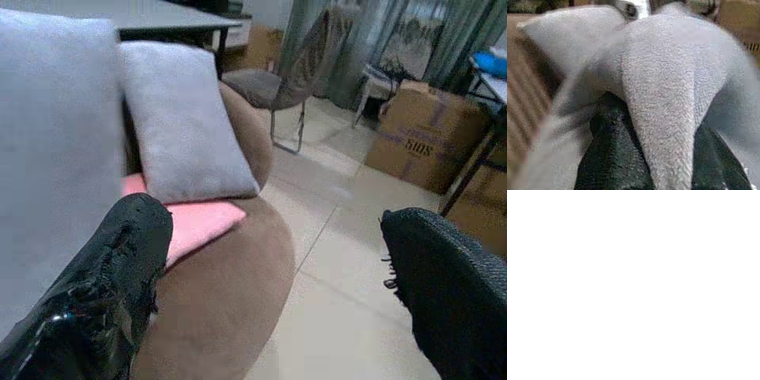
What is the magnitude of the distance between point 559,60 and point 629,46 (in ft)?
1.762

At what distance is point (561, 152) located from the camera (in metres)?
0.109

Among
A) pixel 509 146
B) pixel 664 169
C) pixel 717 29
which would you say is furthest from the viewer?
pixel 509 146

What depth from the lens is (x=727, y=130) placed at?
4.25 inches

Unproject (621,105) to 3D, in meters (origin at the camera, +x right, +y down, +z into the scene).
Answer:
(-0.003, 0.002, 0.075)

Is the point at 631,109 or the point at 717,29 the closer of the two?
the point at 631,109

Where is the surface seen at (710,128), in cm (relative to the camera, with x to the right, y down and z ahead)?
(1.7, 0.8, 7.1)

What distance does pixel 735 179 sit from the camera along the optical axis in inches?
2.48

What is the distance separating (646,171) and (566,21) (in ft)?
1.976

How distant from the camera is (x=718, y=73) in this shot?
3.20 inches

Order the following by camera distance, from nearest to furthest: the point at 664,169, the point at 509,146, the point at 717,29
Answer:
the point at 664,169
the point at 717,29
the point at 509,146

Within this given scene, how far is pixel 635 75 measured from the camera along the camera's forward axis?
2.90 inches

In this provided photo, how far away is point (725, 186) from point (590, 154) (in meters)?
0.029

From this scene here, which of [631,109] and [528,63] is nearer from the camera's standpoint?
[631,109]

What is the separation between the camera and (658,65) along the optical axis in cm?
7.4

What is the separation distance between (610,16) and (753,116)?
628 millimetres

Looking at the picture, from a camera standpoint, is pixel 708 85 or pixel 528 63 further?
pixel 528 63

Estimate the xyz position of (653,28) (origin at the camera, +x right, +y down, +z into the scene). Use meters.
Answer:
(0.006, -0.019, 0.087)

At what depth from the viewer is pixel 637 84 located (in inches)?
2.83

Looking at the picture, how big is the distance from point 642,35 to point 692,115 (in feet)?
0.098

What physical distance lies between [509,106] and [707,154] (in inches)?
22.68

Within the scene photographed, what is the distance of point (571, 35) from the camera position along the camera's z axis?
1.999 feet

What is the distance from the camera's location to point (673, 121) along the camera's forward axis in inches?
2.56
